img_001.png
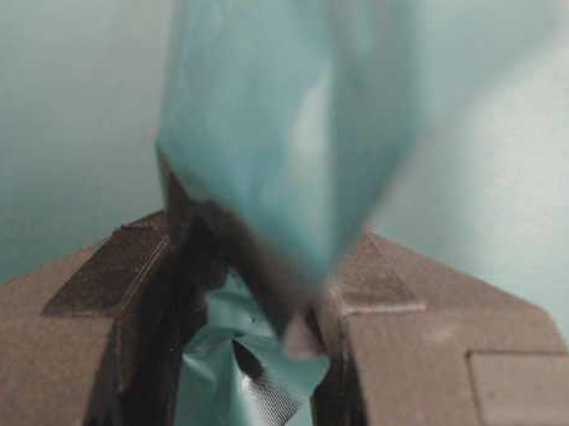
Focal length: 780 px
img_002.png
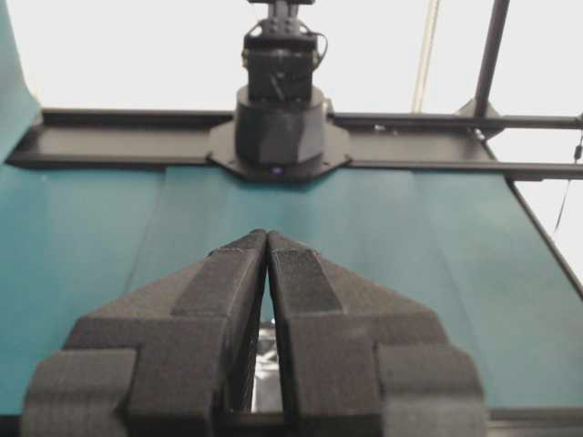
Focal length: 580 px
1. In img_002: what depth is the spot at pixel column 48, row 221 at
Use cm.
Maybe 64.5 cm.
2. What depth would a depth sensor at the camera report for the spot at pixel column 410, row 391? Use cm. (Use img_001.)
It's 8.0 cm away.
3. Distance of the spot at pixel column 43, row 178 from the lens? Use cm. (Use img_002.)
73.1 cm.
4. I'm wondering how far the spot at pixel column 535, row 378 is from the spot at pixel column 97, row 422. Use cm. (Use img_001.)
Somewhere around 4.5 cm.
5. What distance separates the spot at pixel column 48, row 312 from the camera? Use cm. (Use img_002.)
Approximately 51.6 cm.
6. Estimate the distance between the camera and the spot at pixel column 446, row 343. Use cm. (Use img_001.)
Roughly 8.7 cm.
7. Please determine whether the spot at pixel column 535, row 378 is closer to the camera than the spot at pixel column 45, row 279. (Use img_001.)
yes
